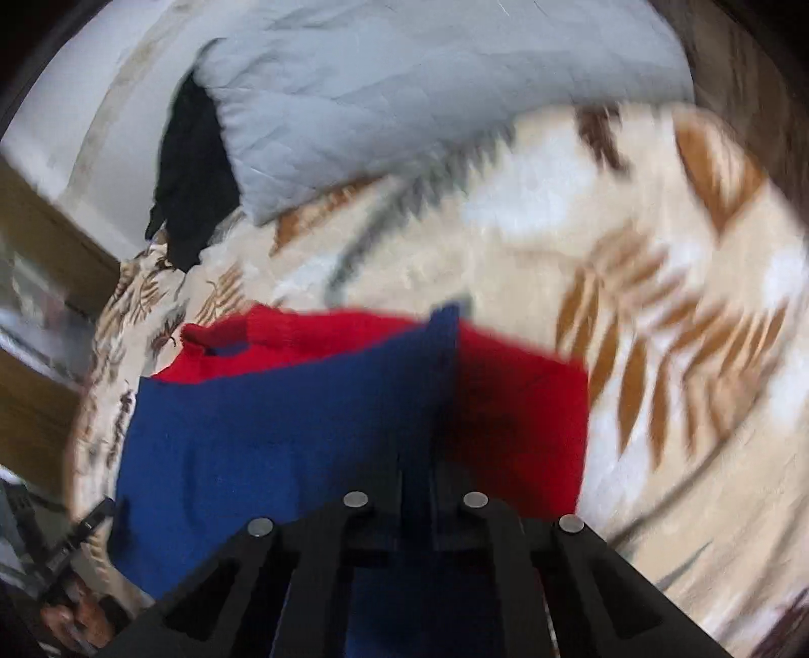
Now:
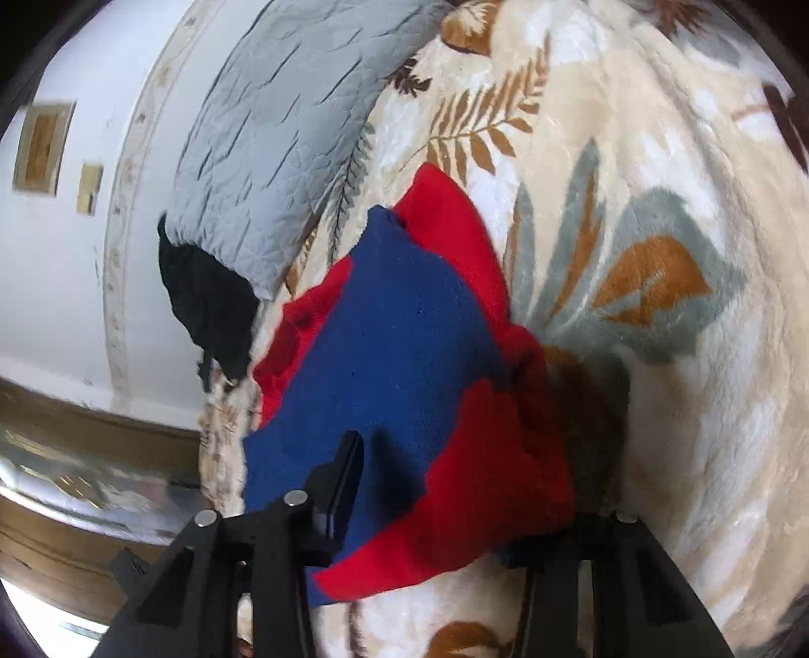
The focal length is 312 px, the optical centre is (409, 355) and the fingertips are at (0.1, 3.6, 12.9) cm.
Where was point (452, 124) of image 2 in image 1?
[625, 281]
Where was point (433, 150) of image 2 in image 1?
[580, 290]
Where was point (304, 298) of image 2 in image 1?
[282, 316]
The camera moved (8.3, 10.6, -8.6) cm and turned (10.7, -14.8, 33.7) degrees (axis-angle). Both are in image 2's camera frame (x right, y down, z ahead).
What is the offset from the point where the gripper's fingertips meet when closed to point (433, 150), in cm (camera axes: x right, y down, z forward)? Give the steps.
Match in image 1: (580, 290)
Lens distortion: large, but it has little effect on this depth
With the camera's turn undone = (580, 290) rotated by (-10.7, 14.8, -33.7) degrees = (625, 223)
Disparity in x = 625 - 433 = 192 px
Pixels from centre = 625 - 409 = 216 px
Depth = (focal length * move right - pixels from centre * move ahead) / disparity = (312 * 8.3 - 216 * (-8.6)) / 192 = (2589.6 - (-1857.6)) / 192 = 4447.2 / 192 = 23.2 cm
Right of the camera ≈ 2.1 cm
Down from the camera ≈ -18.1 cm
Offset = (right, down, depth) - fingertips = (2.1, -18.1, 23.2) - (0.1, 3.6, 12.9) = (2.0, -21.7, 10.3) cm
Is that point where the fingertips would close? no
